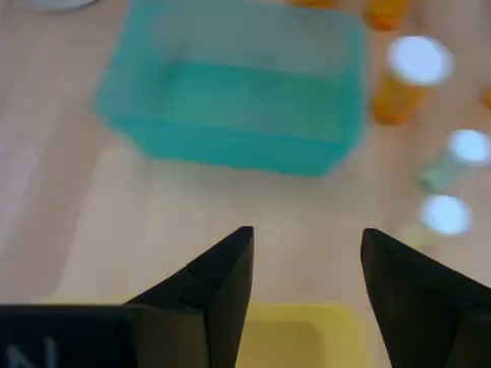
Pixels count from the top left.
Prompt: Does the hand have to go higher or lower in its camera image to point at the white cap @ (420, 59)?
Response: up

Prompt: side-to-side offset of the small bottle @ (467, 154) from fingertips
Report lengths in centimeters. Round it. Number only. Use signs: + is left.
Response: -12

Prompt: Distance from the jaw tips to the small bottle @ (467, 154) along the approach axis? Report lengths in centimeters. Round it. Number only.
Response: 13

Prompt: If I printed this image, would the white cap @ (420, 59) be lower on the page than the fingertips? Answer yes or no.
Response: no

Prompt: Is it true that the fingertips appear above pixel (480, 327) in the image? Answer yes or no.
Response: yes

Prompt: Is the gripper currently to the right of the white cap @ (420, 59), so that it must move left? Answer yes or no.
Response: no

